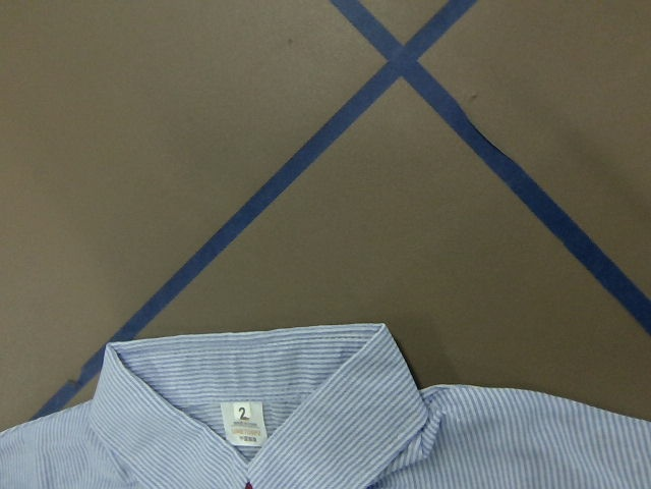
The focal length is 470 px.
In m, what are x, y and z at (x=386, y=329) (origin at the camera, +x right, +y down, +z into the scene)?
(0.028, 0.042, 0.226)

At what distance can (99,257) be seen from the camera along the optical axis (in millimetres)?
278

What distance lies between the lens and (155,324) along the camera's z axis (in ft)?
0.88

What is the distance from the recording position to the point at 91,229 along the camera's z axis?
0.28m

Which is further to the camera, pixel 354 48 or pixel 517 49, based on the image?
pixel 354 48

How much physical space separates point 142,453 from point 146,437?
1.0cm

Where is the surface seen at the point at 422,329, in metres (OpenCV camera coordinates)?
(0.046, 0.042, 0.227)

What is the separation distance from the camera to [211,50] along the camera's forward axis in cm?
26.2

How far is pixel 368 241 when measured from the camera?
0.771 ft

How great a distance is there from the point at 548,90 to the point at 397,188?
0.265ft

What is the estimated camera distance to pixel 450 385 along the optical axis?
222 mm

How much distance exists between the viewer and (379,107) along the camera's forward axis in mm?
235

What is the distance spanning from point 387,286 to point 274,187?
7.9cm

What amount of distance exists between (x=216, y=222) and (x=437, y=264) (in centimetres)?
12.0

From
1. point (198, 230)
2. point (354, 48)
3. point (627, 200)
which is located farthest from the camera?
point (198, 230)

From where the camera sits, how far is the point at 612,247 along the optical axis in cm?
20.4

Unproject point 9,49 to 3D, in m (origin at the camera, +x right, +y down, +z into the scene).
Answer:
(-0.206, -0.125, 0.303)

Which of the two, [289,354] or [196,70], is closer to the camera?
[289,354]

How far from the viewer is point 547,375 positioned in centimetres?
21.0

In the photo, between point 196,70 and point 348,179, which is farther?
point 196,70

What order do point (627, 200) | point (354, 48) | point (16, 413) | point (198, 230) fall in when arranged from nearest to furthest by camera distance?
point (627, 200)
point (354, 48)
point (198, 230)
point (16, 413)

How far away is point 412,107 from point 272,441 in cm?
18.3

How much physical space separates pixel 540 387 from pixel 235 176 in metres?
0.18
